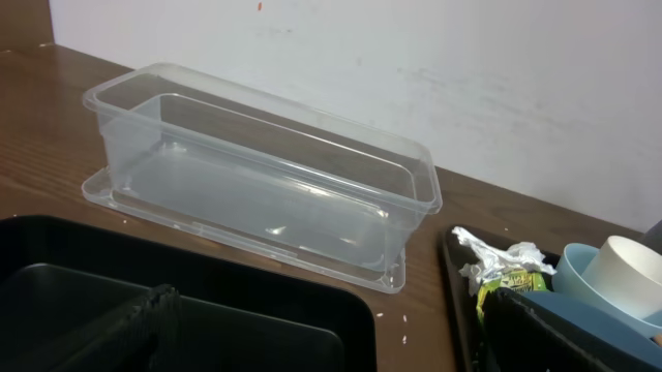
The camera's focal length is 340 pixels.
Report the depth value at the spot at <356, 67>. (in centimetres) Close to 55.7 centimetres.
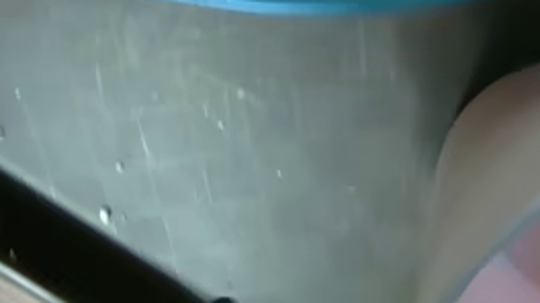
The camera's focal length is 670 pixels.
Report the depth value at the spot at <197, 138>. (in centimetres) Close to 16.1 centimetres.
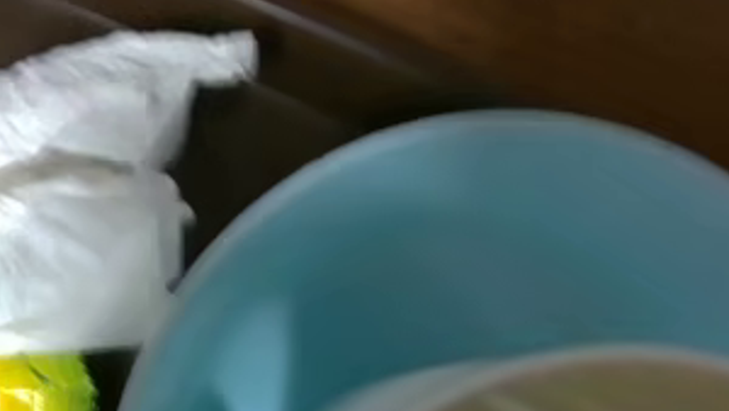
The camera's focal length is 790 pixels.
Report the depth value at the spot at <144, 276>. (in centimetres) Close to 12.6 centimetres.
